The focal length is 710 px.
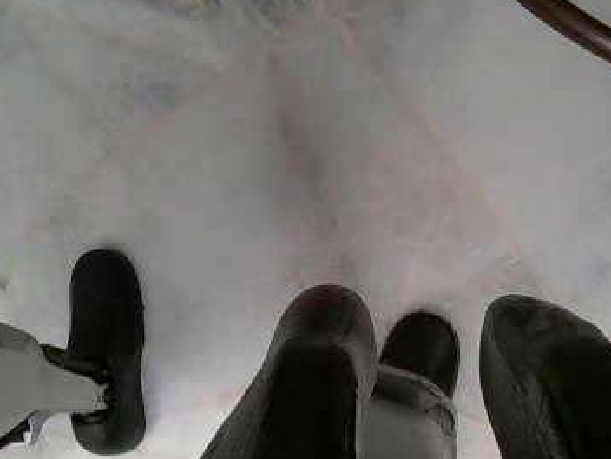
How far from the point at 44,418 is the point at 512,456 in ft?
1.69

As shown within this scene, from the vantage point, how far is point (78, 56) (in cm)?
73.6

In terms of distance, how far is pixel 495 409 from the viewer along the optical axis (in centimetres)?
9.1

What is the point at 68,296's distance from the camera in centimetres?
71.7

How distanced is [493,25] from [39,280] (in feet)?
1.67

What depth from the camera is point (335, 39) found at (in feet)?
2.21

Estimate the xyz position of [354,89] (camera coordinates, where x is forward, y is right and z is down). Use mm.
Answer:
(666, 47, -131)

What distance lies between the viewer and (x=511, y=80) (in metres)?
0.63

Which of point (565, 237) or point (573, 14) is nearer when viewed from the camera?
point (573, 14)

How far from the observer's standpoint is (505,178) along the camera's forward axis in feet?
2.06

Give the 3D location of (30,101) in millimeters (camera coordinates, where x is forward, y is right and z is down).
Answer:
(746, -280, -130)

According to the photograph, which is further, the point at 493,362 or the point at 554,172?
the point at 554,172

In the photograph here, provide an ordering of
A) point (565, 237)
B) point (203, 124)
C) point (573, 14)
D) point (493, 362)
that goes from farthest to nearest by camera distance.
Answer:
point (203, 124)
point (565, 237)
point (573, 14)
point (493, 362)

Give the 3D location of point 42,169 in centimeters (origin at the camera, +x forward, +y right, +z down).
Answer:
(73.5, -26.5, -6.0)

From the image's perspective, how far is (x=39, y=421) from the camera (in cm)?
52.5

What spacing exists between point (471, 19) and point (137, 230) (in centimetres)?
37.5

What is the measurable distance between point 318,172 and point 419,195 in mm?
98

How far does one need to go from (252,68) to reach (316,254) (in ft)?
0.63

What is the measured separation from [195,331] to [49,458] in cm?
20.0

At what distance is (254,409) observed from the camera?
0.237 feet

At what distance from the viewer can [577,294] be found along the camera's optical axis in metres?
0.61

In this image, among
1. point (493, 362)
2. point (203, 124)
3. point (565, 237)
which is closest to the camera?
point (493, 362)
